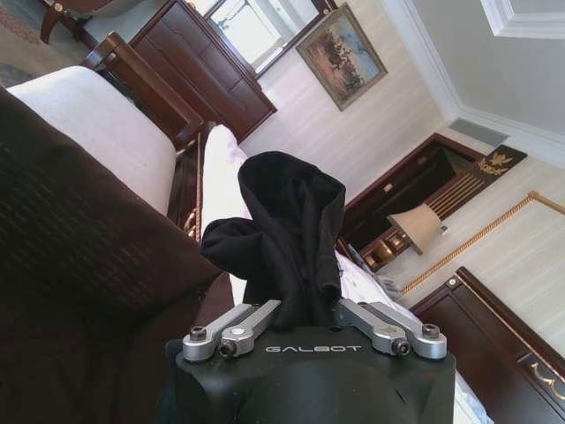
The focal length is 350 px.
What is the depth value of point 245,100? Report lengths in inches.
I'd estimate 116.0 inches.

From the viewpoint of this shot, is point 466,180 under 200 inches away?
yep

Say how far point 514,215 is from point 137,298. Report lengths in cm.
Best guess: 299.4 centimetres.

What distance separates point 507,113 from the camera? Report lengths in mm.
I'd estimate 3246 millimetres.

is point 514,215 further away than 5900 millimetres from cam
nope

